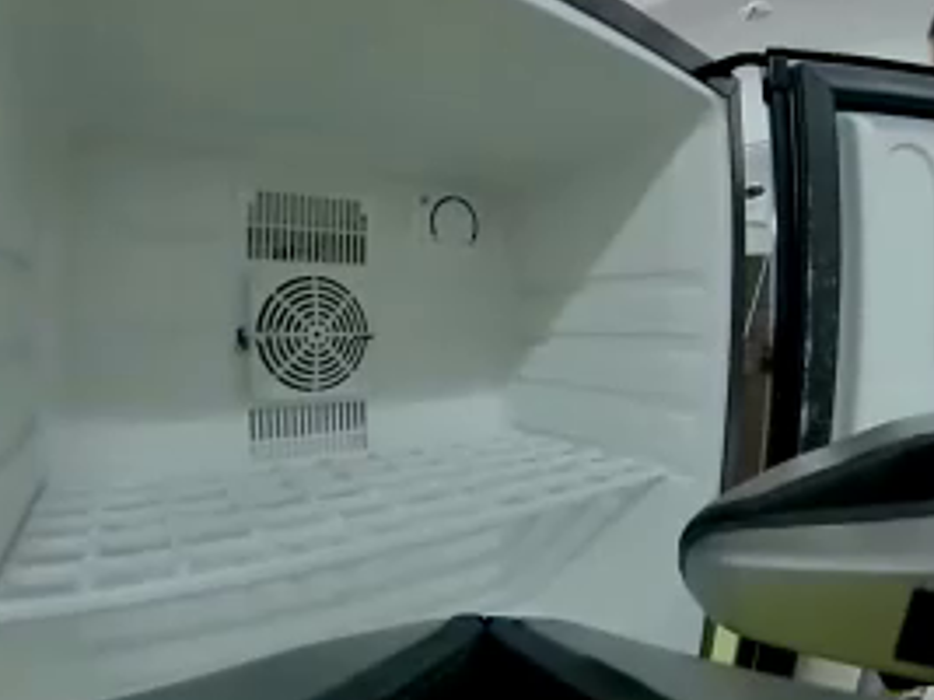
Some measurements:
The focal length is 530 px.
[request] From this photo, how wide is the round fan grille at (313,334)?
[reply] 7.8 cm
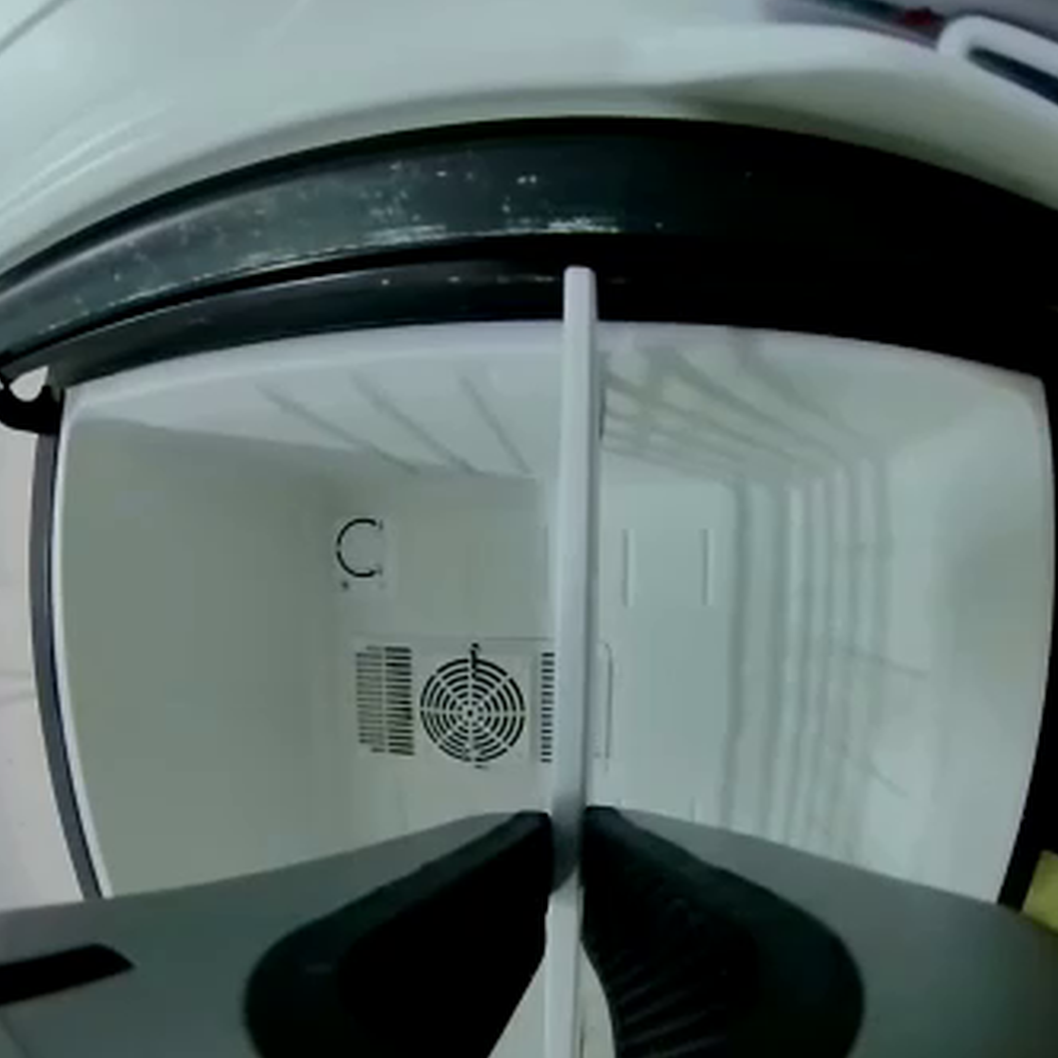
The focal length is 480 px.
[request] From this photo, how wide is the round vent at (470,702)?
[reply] 7.9 cm
